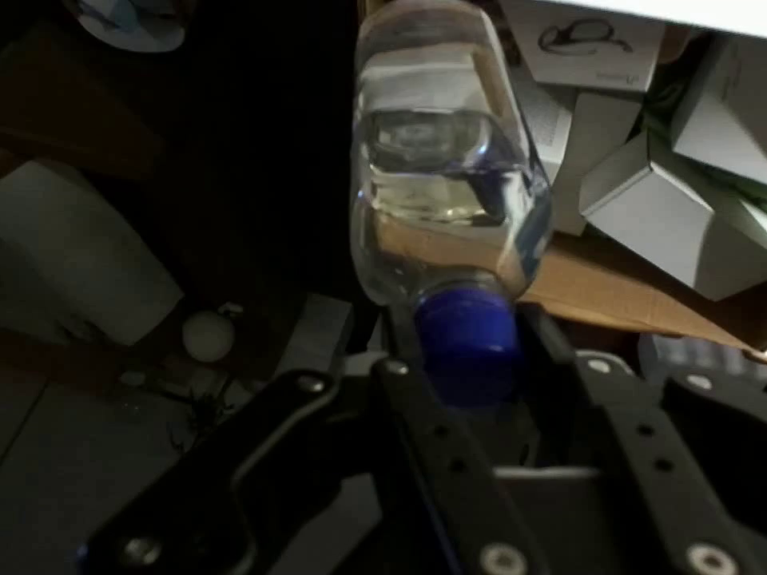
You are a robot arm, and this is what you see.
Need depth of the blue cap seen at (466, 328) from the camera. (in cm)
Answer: Somewhere near 15.5 cm.
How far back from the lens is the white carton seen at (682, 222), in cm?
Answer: Around 50.4 cm.
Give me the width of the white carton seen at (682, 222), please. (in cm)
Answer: The white carton seen at (682, 222): about 8.7 cm.
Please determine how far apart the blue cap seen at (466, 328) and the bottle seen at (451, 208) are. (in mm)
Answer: It comes to 47 mm.
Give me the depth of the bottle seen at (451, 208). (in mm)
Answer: 185 mm.
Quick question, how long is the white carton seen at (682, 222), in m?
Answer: It's about 0.184 m long.
